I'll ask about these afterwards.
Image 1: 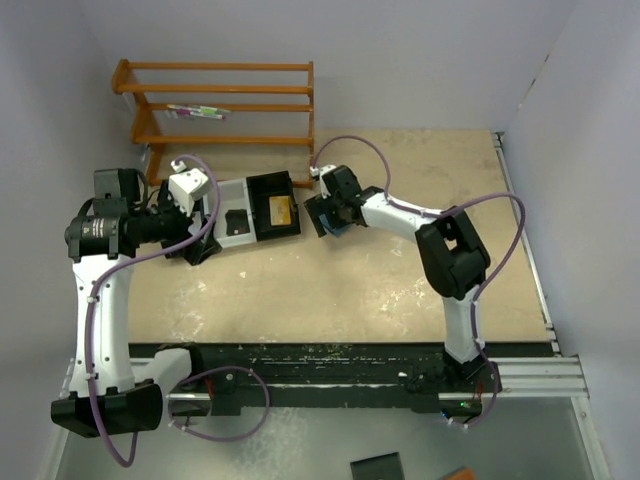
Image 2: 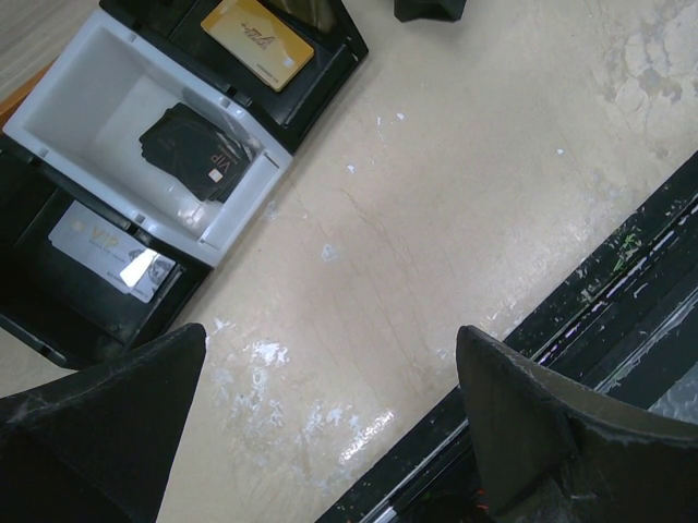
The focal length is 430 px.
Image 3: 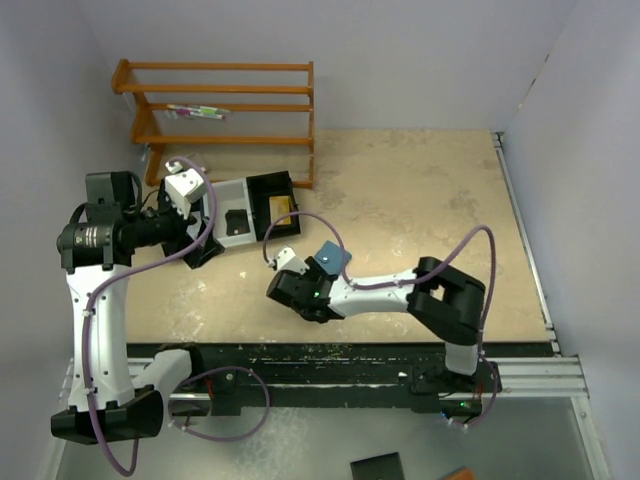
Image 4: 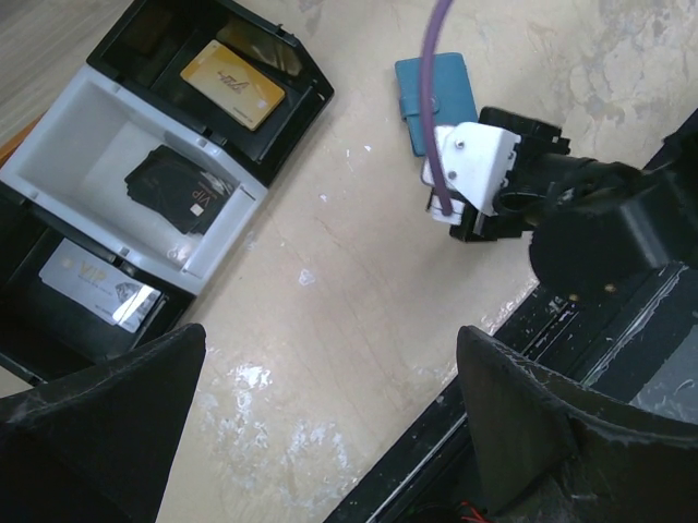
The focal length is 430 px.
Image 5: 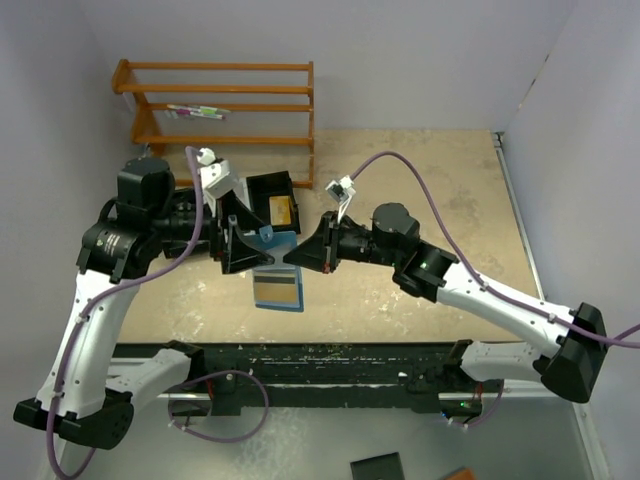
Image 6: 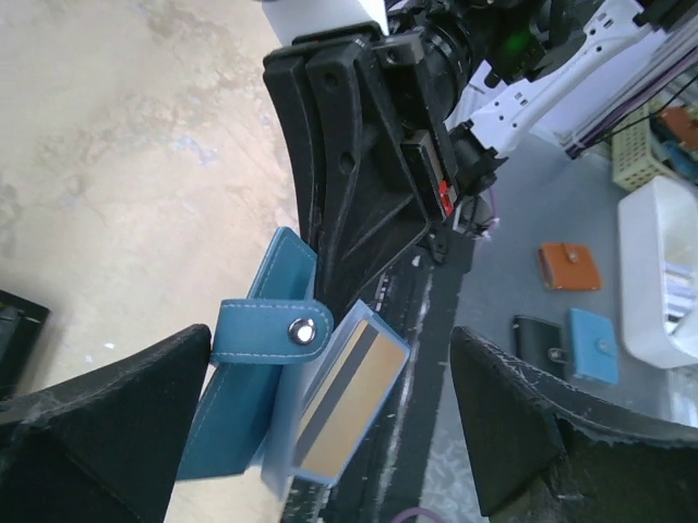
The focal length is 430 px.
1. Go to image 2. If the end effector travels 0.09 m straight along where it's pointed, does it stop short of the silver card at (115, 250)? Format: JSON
{"answer": true}
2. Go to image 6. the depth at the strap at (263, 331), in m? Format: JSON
{"answer_m": 0.143}
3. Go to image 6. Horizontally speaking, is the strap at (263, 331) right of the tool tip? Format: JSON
{"answer": false}
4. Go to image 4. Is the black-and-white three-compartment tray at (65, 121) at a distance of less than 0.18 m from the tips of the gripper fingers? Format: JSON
{"answer": false}
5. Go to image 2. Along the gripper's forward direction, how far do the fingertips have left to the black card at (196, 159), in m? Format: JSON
{"answer_m": 0.259}
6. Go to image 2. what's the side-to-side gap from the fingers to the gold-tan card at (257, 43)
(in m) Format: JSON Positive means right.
{"right_m": -0.082}
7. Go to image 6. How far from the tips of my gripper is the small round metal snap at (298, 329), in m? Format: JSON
{"answer_m": 0.013}
